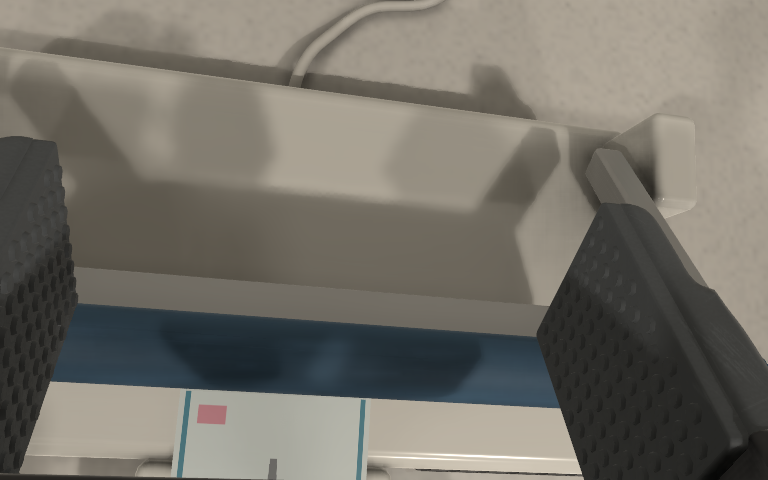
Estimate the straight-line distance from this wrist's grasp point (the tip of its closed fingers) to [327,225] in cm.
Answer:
15.8

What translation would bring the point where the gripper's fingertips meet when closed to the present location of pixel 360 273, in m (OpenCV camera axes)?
(0.000, 0.012, 0.157)

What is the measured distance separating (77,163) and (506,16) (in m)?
0.256

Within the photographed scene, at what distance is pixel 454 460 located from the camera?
28.2 cm

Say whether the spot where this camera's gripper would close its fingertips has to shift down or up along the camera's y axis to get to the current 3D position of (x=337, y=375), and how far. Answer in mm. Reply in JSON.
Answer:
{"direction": "down", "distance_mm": 29}

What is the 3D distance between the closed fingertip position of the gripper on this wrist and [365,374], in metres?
0.043

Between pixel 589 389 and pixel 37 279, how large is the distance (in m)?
0.095

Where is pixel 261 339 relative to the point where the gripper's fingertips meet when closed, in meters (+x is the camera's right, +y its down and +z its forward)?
(-0.019, 0.021, 0.027)

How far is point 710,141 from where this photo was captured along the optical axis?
16.45 inches

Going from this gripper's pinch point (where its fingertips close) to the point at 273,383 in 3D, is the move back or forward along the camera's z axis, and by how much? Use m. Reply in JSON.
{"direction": "forward", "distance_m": 0.028}

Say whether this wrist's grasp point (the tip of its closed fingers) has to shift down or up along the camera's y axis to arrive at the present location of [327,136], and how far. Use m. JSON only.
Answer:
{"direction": "up", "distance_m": 0.047}

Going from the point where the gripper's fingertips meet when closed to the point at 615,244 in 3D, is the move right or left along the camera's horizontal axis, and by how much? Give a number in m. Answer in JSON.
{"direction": "right", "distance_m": 0.051}

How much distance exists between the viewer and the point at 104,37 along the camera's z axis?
1.163 feet

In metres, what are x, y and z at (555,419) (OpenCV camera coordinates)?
(0.073, 0.077, 0.293)

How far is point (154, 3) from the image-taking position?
1.191 feet

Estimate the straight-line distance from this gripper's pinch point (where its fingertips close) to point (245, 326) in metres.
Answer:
0.041

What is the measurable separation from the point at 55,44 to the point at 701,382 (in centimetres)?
35.1

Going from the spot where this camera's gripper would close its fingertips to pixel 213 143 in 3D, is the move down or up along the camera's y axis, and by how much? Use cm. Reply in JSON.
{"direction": "up", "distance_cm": 4.2}

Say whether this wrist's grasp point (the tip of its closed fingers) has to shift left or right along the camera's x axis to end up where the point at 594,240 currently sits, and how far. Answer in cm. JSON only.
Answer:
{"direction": "right", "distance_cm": 4.9}

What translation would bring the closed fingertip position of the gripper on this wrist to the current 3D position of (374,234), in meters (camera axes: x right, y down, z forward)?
(0.005, -0.005, 0.161)
